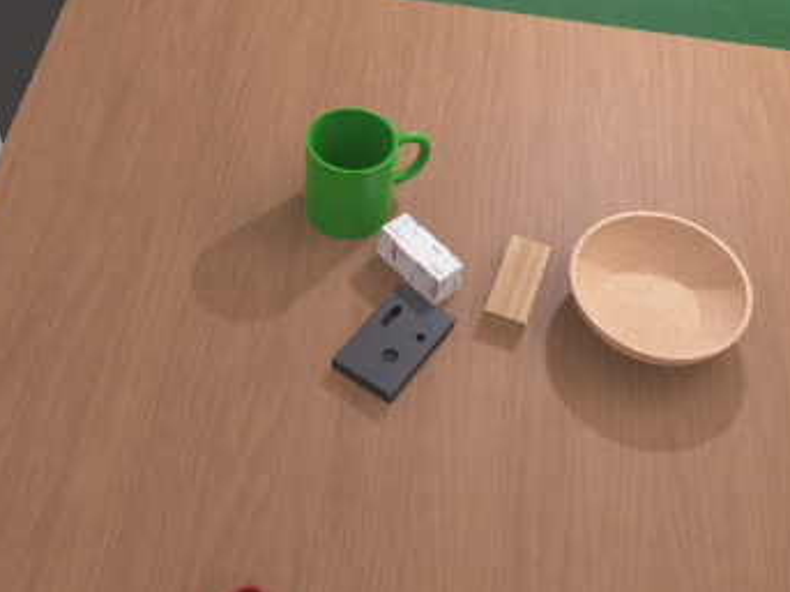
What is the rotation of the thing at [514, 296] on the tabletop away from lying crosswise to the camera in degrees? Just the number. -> 71
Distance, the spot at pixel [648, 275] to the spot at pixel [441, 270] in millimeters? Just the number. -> 185
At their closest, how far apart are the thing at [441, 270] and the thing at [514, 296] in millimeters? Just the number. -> 27
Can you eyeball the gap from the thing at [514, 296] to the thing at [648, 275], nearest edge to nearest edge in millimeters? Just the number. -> 26
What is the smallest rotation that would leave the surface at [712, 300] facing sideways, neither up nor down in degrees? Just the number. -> 51
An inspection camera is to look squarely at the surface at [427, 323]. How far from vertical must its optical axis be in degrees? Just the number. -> 2
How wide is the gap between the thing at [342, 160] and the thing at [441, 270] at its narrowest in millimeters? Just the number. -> 18
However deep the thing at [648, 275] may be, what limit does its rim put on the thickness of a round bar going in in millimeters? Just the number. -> 141
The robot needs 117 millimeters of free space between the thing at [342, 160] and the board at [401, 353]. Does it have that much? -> Nope
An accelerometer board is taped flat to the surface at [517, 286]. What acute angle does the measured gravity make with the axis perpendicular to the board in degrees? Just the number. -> 0
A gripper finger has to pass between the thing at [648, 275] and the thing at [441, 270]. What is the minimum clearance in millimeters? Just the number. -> 85
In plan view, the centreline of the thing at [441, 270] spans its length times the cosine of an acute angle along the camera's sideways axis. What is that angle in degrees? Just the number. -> 49
